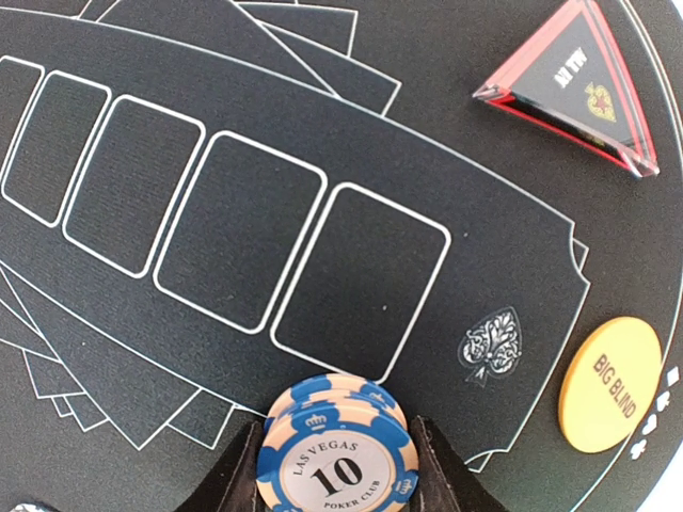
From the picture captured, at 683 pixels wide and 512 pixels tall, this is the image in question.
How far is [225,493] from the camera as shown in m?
0.060

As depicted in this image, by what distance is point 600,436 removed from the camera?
0.093m

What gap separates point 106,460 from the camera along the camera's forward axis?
0.305 feet

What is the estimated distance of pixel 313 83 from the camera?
9.1 cm

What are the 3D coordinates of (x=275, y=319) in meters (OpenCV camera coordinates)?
(-0.015, 0.017, 0.093)

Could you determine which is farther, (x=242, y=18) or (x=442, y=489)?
(x=242, y=18)

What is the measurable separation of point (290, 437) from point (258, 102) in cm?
8.4

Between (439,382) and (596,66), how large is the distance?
0.366 feet

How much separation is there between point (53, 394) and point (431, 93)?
15.0 cm

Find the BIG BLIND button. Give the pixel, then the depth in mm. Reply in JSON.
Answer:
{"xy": [610, 385], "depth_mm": 93}

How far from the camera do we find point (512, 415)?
9.6 centimetres

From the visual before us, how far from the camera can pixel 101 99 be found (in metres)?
0.089

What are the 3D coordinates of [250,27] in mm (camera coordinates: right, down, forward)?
(-24, -65, 90)

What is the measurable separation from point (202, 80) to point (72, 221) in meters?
0.056

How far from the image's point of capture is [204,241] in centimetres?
9.2

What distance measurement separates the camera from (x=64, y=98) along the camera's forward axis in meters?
0.089
